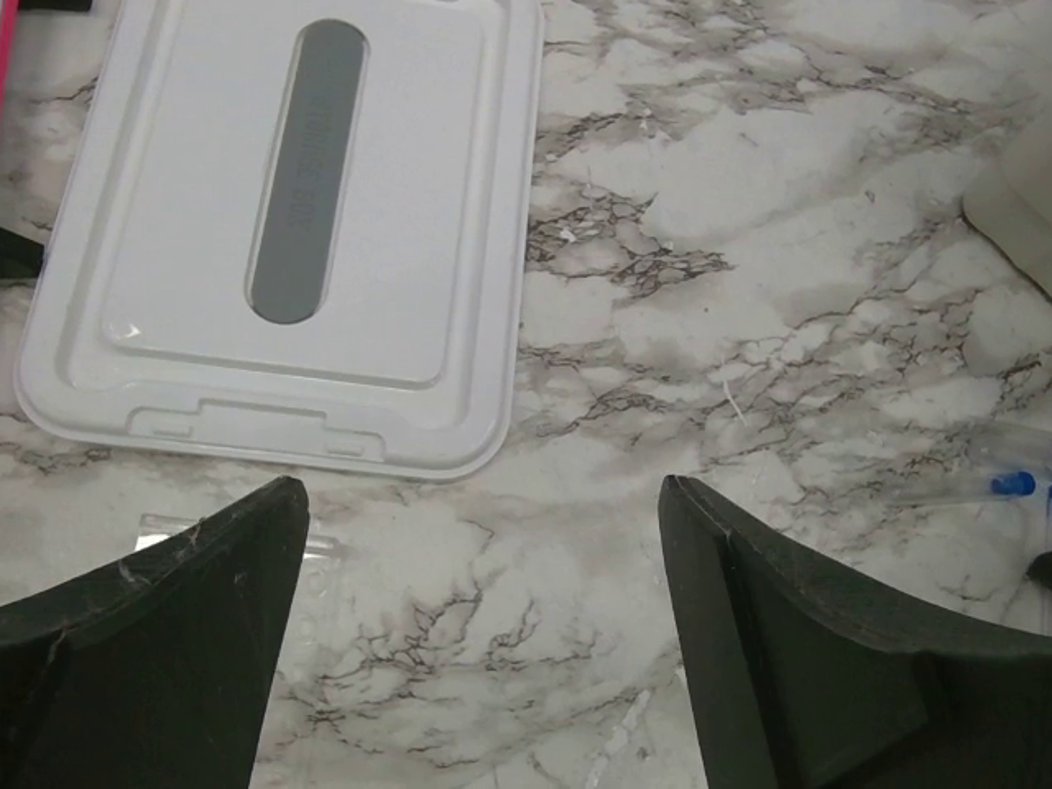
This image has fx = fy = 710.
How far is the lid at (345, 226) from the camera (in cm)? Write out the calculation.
Actual span ≈ 21.0 cm
Endpoints: (65, 203), (523, 242)
Apparent span = √((523 − 65)² + (242 − 203)²) = 460 px
Depth = focal length × actual span / apparent span = 710 × 21.0 / 460 = 32.4 cm
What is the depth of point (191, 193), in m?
0.330
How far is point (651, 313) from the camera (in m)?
0.368
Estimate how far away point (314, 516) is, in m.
0.315
